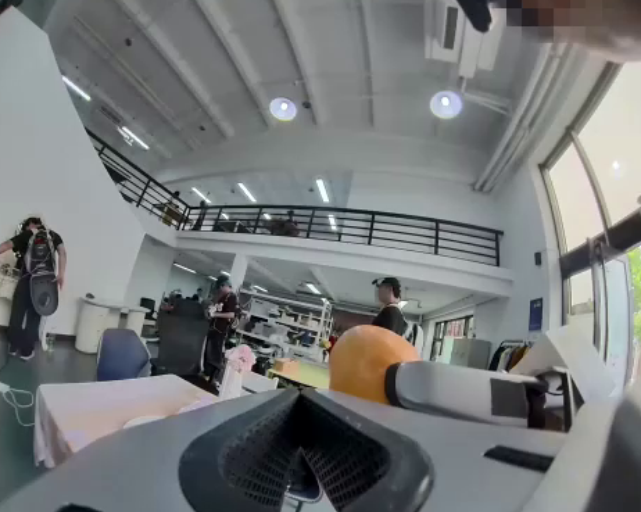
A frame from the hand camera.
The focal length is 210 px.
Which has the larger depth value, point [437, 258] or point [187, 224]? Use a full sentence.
When point [437, 258] and point [187, 224] are compared by camera distance, the farther is point [187, 224].
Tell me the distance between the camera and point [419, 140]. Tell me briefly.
From the lens, point [419, 140] is about 483 cm away.
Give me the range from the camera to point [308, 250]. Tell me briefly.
Point [308, 250] appears at a camera distance of 402 cm.
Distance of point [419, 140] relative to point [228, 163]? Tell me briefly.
Going straight from point [228, 163] to point [419, 140] covers 519 cm.
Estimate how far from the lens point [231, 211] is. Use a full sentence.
From the look of it, point [231, 211] is 561 cm from the camera.
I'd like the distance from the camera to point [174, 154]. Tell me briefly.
Along the camera's viewing axis, point [174, 154] is 622 cm out.
